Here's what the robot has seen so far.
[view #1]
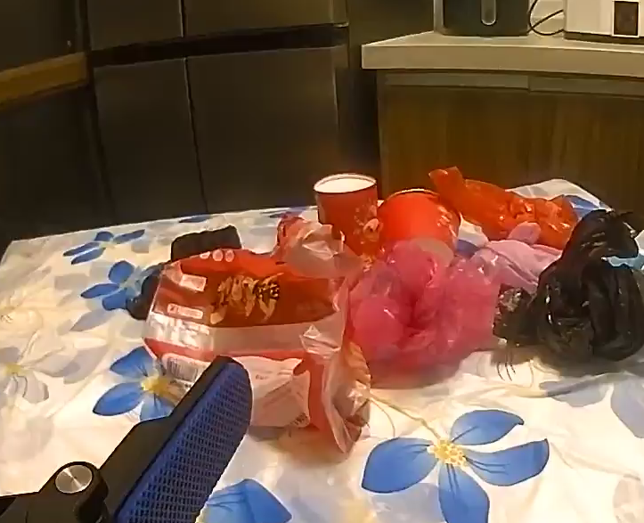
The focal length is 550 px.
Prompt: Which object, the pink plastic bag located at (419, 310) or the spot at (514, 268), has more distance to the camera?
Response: The spot at (514, 268) is further.

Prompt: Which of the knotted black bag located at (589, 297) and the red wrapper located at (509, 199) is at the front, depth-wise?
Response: The closer one is the knotted black bag.

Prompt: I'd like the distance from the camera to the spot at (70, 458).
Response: 300mm, roughly.

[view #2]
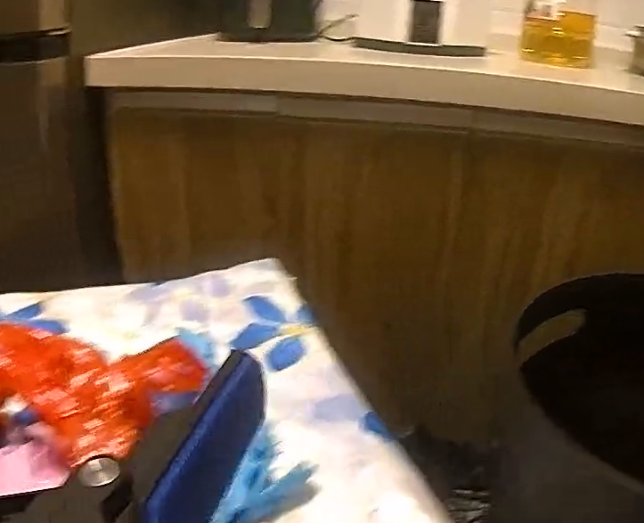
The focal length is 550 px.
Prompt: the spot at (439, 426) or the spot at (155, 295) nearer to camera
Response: Should be the spot at (155, 295).

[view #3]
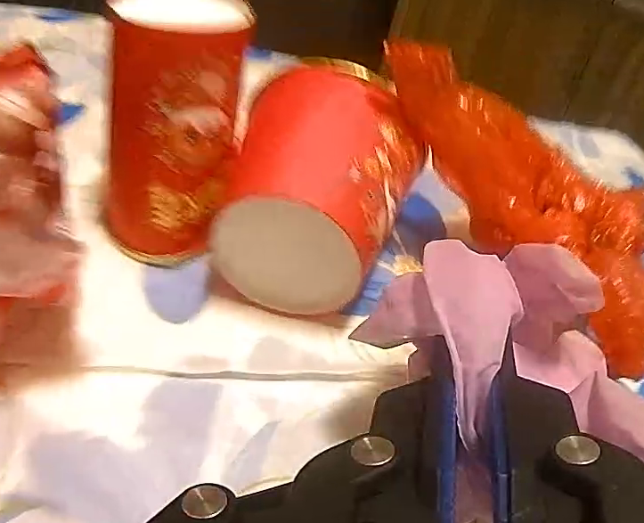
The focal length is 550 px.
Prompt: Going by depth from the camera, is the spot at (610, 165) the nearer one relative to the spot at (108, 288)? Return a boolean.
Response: False

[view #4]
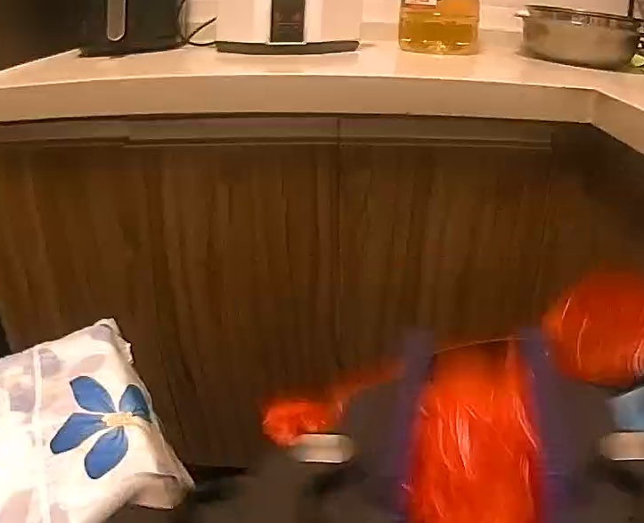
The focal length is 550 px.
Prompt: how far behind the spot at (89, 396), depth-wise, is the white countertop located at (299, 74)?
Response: Roughly 279mm farther from the camera.

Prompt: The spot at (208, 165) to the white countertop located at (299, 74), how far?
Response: Around 172mm.

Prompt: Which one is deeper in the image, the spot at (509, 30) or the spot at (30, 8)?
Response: The spot at (509, 30), I'd say.

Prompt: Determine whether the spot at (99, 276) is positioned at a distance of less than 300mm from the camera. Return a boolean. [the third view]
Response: True

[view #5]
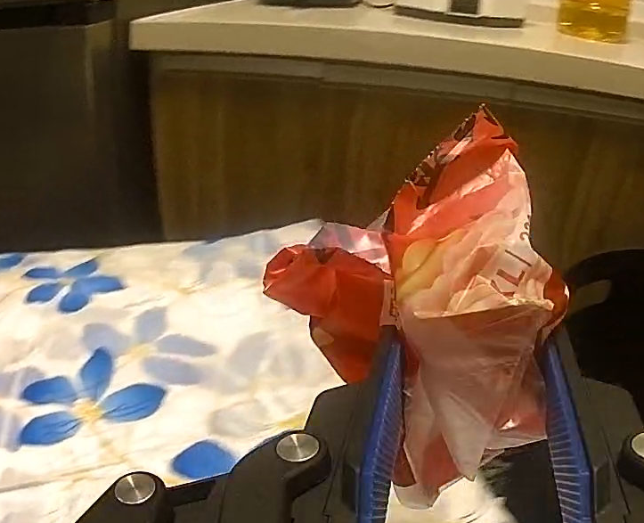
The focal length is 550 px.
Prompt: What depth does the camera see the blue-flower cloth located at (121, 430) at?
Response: About 306mm.

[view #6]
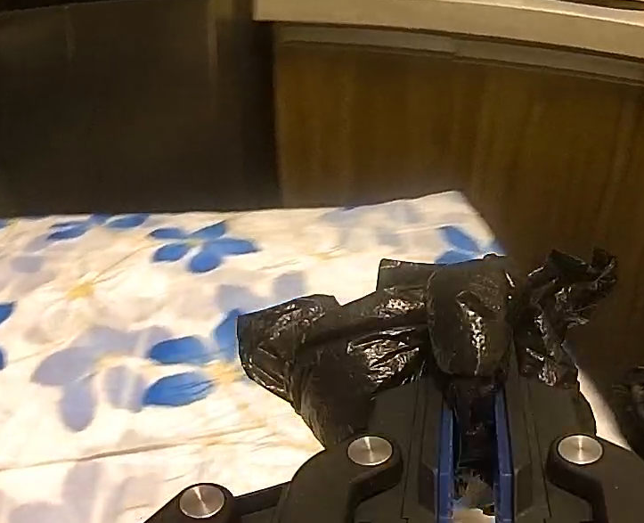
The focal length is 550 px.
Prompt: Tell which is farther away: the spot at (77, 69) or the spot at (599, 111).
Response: Farther: the spot at (77, 69)

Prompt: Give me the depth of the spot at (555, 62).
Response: The camera is 708mm from the spot at (555, 62).

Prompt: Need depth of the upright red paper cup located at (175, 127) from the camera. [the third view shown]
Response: About 173mm.

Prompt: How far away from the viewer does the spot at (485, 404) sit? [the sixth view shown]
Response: Maybe 91mm.

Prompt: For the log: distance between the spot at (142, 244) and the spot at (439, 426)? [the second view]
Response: Just about 640mm.

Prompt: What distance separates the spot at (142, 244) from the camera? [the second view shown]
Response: 955mm, roughly.

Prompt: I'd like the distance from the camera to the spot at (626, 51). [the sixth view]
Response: About 637mm from the camera.

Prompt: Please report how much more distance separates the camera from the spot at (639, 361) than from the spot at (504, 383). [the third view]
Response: Something like 71mm.

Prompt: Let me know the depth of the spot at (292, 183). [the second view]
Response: 844mm.

